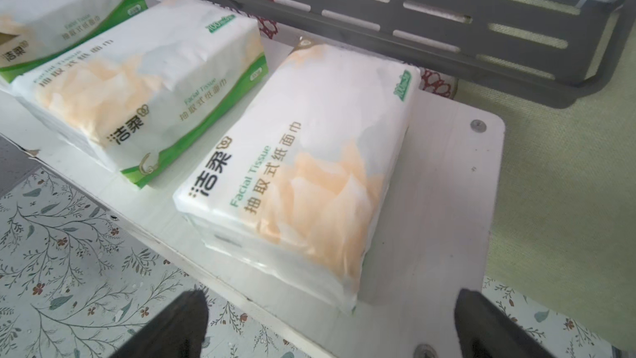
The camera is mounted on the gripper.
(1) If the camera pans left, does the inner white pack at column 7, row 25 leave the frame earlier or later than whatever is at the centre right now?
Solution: Later
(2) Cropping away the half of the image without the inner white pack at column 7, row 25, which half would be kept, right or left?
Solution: Left
